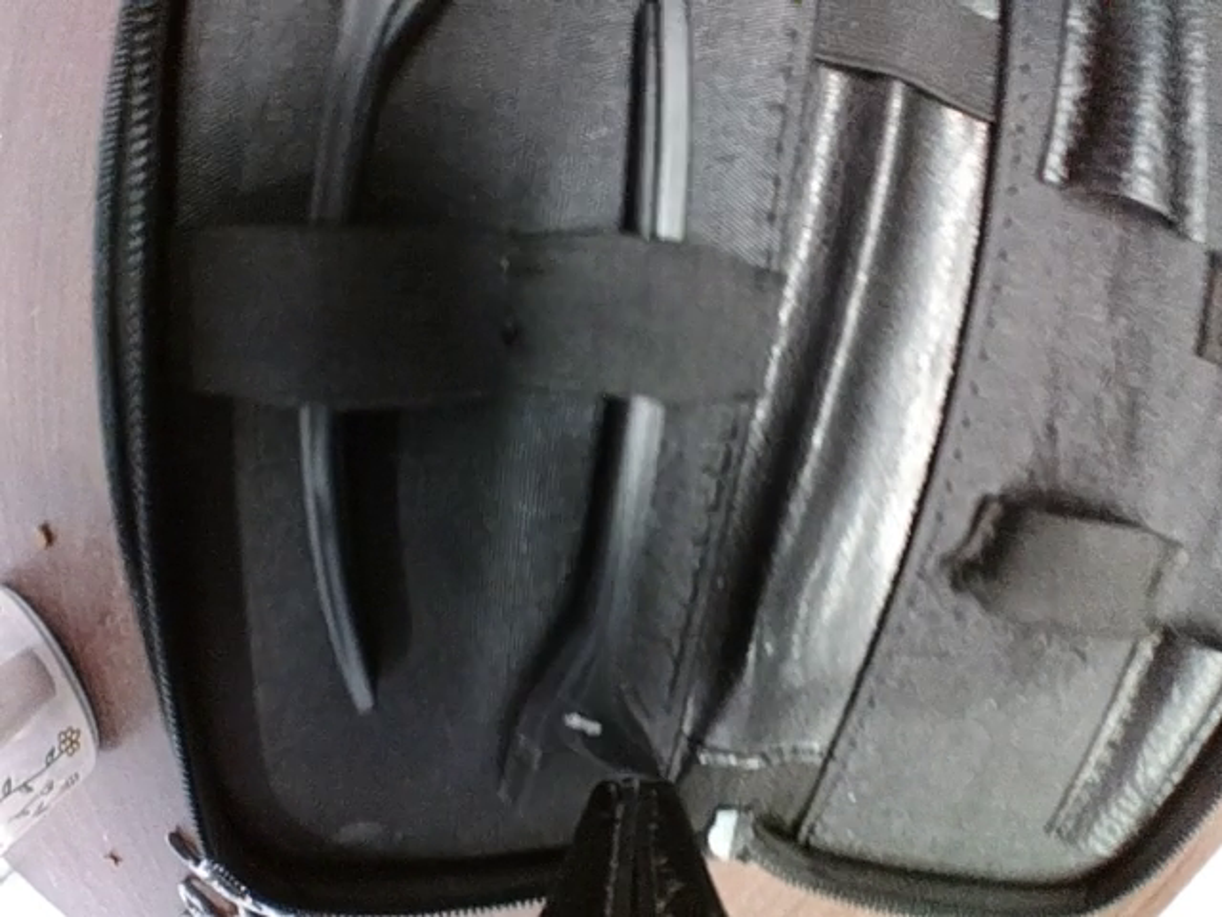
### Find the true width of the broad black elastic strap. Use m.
0.020

